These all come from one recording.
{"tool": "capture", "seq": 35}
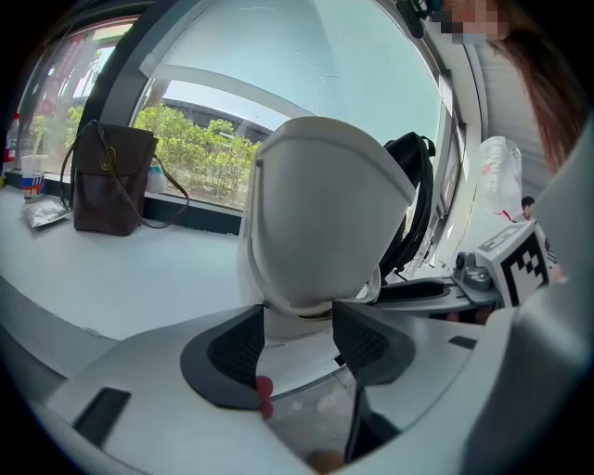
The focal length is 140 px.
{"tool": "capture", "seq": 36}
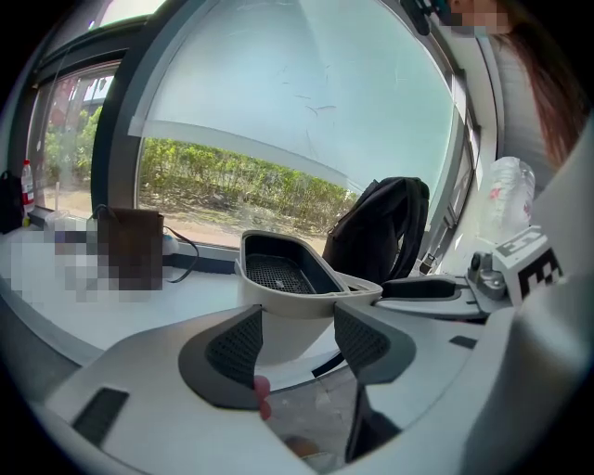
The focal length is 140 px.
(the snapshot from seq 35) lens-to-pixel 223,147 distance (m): 0.335
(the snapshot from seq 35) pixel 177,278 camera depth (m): 0.164
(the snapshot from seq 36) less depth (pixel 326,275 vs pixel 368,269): pixel 326,275
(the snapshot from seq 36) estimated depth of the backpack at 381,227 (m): 0.414
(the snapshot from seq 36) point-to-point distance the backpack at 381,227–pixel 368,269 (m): 0.145
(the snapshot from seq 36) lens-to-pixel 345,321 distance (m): 0.078
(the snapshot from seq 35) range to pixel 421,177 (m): 0.289
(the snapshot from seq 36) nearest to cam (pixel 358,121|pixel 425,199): pixel 425,199
